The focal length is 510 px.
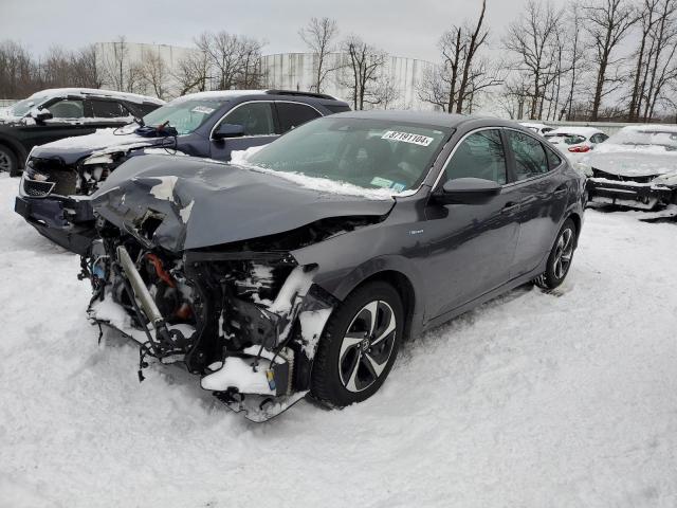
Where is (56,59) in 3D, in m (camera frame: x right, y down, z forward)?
(-33.30, -22.93, 60.03)

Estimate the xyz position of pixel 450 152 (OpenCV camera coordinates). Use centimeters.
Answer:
(76, -69, 346)

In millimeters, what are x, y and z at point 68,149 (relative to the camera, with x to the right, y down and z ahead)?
(-2811, -1084, 5285)

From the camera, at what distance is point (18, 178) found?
9.23 m

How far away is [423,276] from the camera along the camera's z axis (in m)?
3.20

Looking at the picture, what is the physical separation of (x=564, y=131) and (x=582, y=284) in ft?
39.1

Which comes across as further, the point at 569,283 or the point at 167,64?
the point at 167,64

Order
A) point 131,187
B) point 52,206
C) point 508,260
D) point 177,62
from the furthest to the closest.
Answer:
point 177,62 > point 52,206 > point 508,260 > point 131,187

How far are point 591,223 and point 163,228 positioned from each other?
7518mm

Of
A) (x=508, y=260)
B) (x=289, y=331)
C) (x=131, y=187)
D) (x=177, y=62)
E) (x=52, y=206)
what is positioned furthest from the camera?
(x=177, y=62)

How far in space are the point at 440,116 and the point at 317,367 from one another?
89.9 inches

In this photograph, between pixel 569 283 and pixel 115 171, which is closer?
pixel 115 171

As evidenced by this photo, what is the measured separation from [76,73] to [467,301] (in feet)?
206

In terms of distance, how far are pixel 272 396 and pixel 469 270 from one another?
1724mm

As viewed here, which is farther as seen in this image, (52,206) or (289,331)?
(52,206)

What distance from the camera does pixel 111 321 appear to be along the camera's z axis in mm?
3166

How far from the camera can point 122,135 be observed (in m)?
5.86

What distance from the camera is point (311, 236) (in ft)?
8.84

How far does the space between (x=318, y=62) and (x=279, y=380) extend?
47.0 metres

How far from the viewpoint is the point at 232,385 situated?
2.53 m

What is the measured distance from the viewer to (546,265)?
4895 mm

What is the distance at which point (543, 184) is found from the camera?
4.43 metres

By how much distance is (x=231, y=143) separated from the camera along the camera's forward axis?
20.6ft
